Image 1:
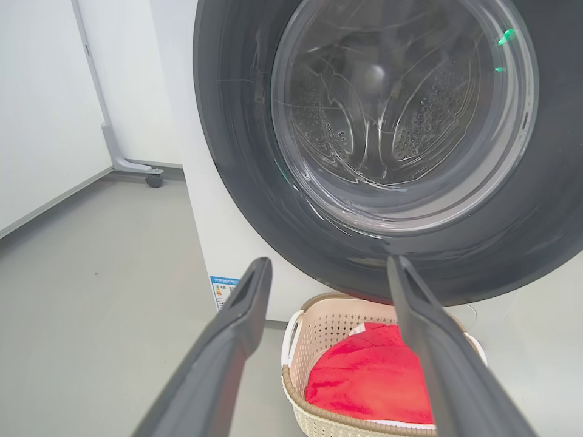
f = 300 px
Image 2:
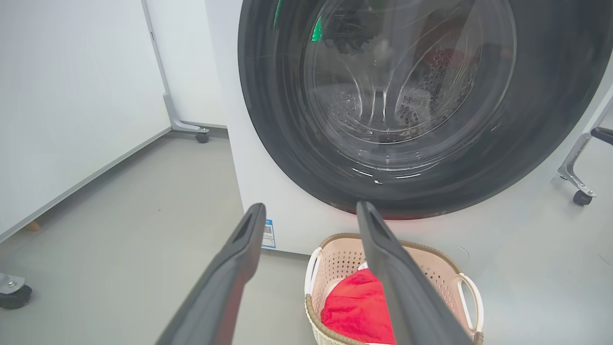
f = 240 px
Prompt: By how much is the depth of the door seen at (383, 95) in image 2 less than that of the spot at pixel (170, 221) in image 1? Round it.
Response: 56 centimetres

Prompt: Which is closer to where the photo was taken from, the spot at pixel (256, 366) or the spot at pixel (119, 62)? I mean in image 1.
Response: The spot at pixel (256, 366)

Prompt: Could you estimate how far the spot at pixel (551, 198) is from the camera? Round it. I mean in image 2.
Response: 85 centimetres

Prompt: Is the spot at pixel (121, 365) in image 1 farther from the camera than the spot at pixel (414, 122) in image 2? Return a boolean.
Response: True

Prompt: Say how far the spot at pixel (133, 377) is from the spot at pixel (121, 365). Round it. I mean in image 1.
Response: 4 centimetres

